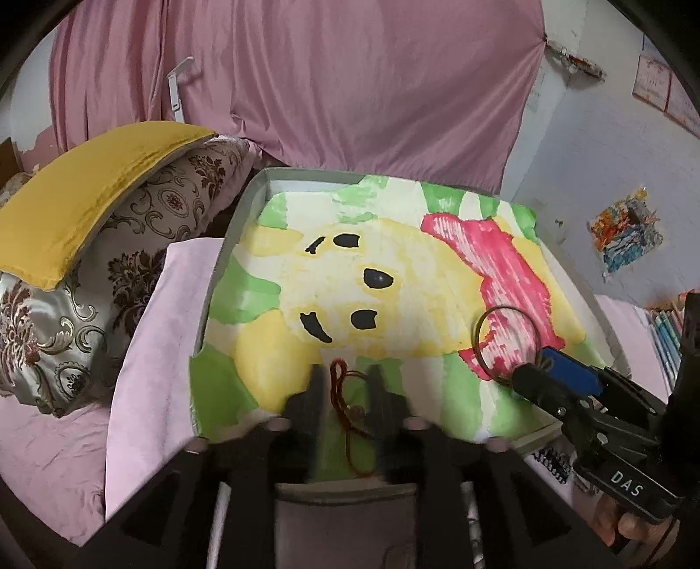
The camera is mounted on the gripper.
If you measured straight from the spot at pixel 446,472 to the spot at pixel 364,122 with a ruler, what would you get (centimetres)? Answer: Roughly 120.2 centimetres.
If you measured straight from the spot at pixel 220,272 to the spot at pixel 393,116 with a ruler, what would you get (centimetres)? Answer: Roughly 112.2 centimetres.
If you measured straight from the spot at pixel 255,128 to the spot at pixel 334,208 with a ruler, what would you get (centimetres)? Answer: Roughly 104.7 centimetres.
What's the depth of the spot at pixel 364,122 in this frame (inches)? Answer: Roughly 37.1 inches.
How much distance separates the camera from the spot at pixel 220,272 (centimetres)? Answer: Roughly 13.8 centimetres.
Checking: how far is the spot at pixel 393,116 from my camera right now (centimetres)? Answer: Roughly 91.0 centimetres.
